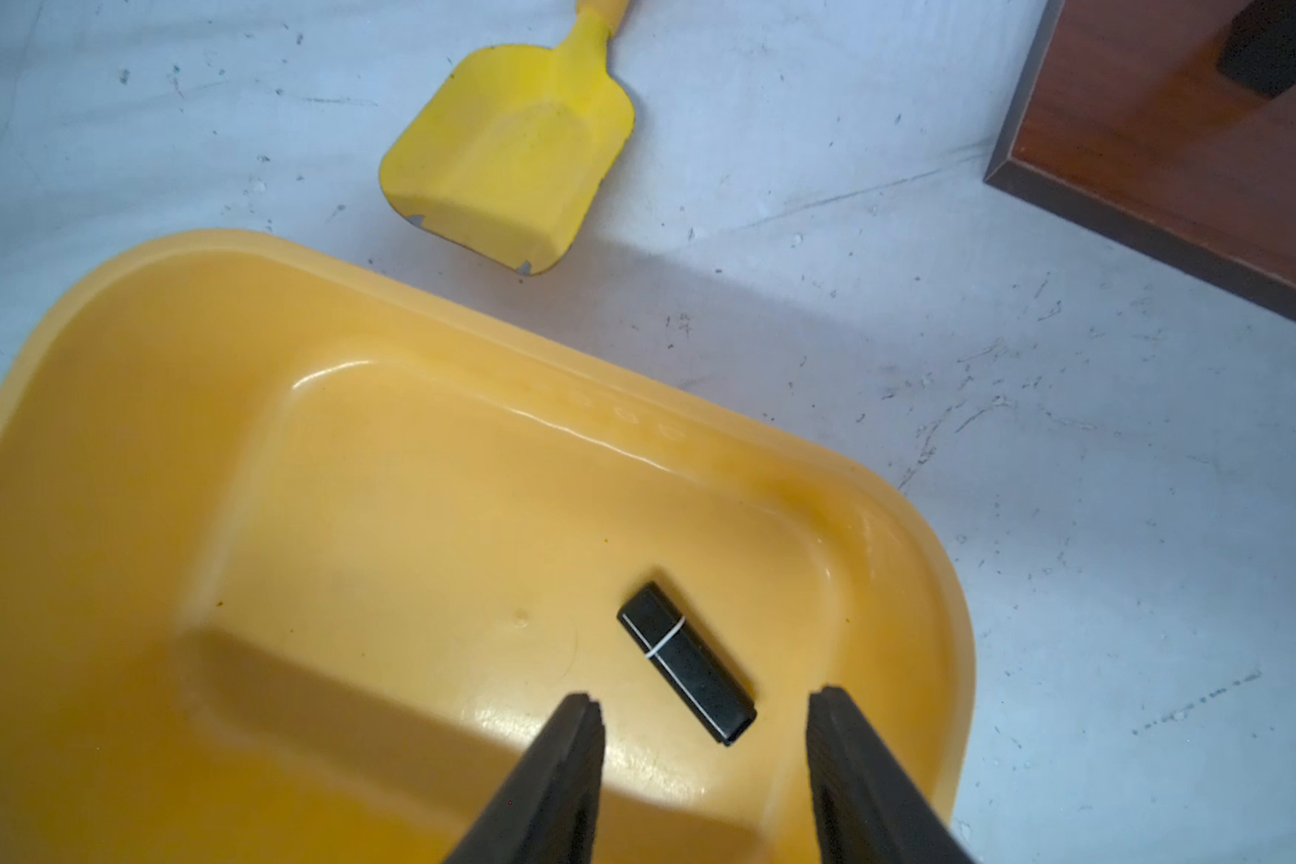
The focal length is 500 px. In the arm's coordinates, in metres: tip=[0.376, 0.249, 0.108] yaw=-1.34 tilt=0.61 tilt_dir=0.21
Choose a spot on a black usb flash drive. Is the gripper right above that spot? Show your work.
Black usb flash drive: pixel (686, 663)
Spot straight below the gripper: (701, 623)
Error right in the picture ≈ -0.005 m
Error up in the picture ≈ -0.010 m
Picture right, in the arm's axes = (cos(yaw), sin(yaw)) = (cos(-1.34), sin(-1.34)) = (0.229, -0.973)
Picture up, in the arm's axes = (-sin(yaw), cos(yaw)) = (0.973, 0.229)
Move = error right × picture right + error up × picture up = -0.005 × (0.229, -0.973) + (-0.010) × (0.973, 0.229) = (-0.011, 0.003) m
New position = tip + move = (0.376, 0.249) + (-0.011, 0.003) = (0.365, 0.252) m
Length of the move = √((-0.011)² + 0.003²) = 0.011 m
Lined up (within 0.02 m)? 0.011 < 0.02, so yes
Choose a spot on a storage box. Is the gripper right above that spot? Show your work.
Storage box: pixel (154, 430)
Spot straight below the gripper: (701, 623)
Error right in the picture ≈ -0.171 m
Error up in the picture ≈ 0.059 m
Picture right, in the arm's axes = (cos(yaw), sin(yaw)) = (cos(-1.34), sin(-1.34)) = (0.229, -0.973)
Picture up, in the arm's axes = (-sin(yaw), cos(yaw)) = (0.973, 0.229)
Move = error right × picture right + error up × picture up = -0.171 × (0.229, -0.973) + 0.059 × (0.973, 0.229) = (0.018, 0.180) m
New position = tip + move = (0.376, 0.249) + (0.018, 0.180) = (0.394, 0.429) m
Length of the move = √(0.018² + 0.180²) = 0.181 m
Lined up (within 0.02 m)? 0.181 ≥ 0.02, so no
